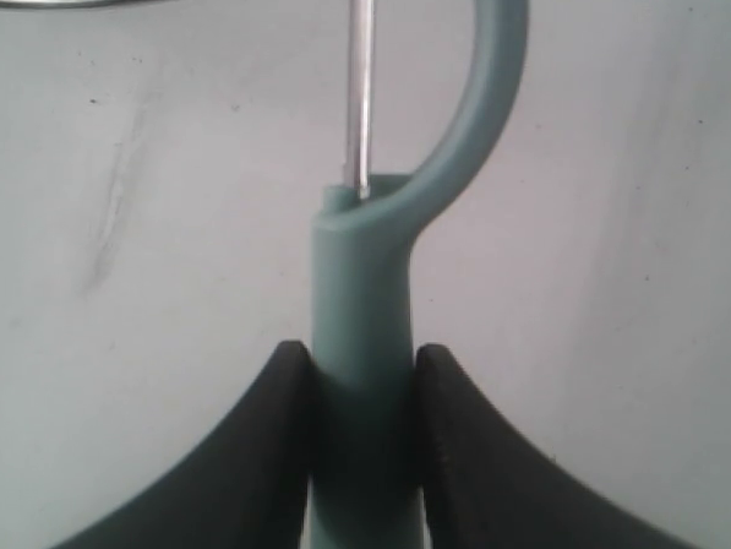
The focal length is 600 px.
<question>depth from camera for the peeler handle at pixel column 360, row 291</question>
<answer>About 10.6 centimeters.</answer>
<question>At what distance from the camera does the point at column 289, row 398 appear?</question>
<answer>About 9.7 centimeters.</answer>
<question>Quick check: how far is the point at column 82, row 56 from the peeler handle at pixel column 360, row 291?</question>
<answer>About 20.1 centimeters.</answer>
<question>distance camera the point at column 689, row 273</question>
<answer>About 24.0 centimeters.</answer>
